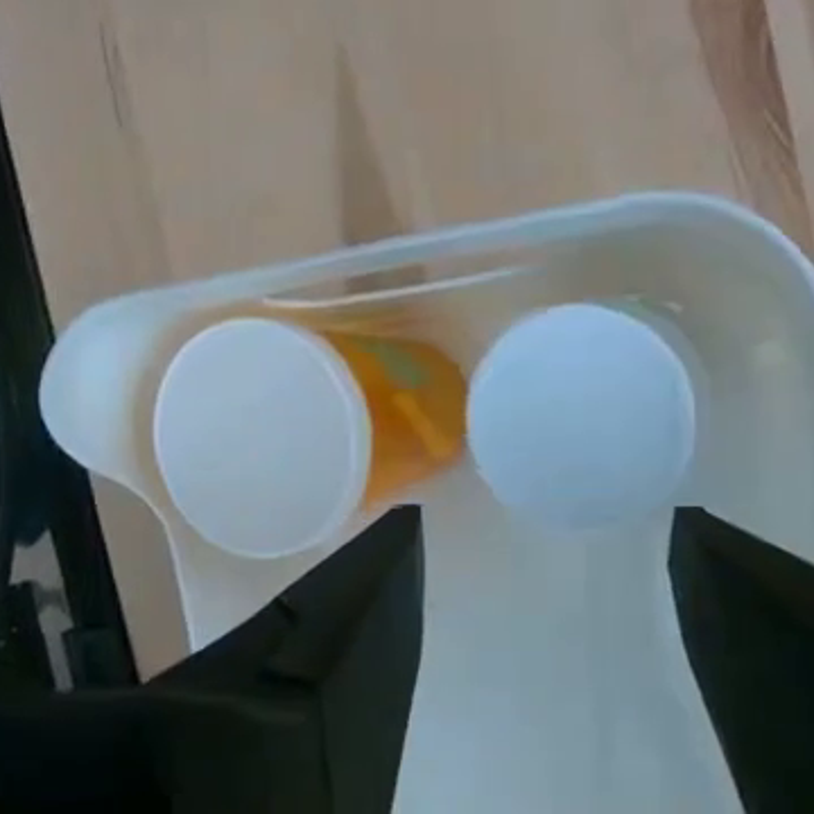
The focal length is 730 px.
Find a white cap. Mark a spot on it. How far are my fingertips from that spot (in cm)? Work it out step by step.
Where the fingertips would meet: at (556, 534), depth ≈ 10.9 cm
White cap: at (261, 410), depth ≈ 13.4 cm
Ahead = object depth - fingertip depth = 13.4 - 10.9 = 2.5 cm
Right of the fingertips ≈ -5.2 cm
Down from the fingertips ≈ -1.8 cm
Distance = sqrt(ahead^2 + right^2 + down^2) = sqrt(2.5^2 + (-5.2)^2 + (-1.8)^2) = 6.0 cm
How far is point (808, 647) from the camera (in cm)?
6.9
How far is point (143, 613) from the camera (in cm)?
24.0
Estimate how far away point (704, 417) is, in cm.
17.7
